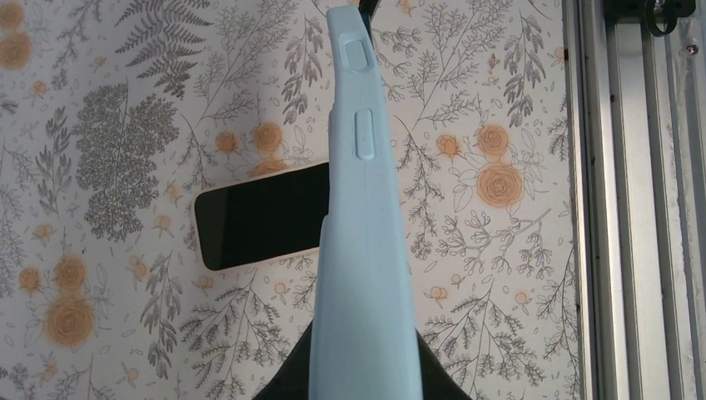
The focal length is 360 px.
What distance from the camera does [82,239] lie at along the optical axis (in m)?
0.331

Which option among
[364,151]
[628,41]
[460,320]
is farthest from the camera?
[628,41]

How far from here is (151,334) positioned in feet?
1.031

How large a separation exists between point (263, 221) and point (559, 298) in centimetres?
25.6

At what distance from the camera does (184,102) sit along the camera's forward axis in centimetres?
34.4

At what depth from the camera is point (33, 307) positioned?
32.5cm

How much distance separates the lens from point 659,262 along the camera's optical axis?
0.292 meters

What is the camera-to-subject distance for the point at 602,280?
294 millimetres

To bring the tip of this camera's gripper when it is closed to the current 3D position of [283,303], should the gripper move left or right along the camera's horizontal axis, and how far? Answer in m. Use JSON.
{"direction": "left", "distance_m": 0.063}

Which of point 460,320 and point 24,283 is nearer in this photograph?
point 460,320

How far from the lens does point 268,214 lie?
310mm

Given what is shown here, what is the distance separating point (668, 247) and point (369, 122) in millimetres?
334

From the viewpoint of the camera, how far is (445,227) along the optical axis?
31.0 centimetres

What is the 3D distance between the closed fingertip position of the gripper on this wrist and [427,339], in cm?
22.6

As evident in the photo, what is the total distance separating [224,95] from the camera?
342 millimetres

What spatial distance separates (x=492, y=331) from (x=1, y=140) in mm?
494

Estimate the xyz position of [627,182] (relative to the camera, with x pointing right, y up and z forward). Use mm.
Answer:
(232, 14, 303)

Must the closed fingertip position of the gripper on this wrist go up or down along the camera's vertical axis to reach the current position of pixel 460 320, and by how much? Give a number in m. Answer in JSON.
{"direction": "down", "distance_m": 0.066}

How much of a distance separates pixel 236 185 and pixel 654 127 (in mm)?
367

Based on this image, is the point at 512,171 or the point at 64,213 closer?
the point at 512,171

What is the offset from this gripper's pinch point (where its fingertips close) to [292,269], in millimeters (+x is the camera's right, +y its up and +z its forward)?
(-56, -27, 219)

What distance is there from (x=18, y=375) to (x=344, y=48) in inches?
16.28

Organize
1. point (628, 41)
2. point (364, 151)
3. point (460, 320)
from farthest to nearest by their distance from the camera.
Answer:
point (628, 41) > point (460, 320) > point (364, 151)

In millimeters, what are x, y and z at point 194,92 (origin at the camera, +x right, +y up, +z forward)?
(-154, 102, 344)

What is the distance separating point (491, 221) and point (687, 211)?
156 millimetres

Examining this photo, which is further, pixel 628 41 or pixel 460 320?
pixel 628 41

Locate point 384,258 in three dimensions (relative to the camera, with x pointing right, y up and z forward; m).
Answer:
(0.005, -0.010, 0.063)
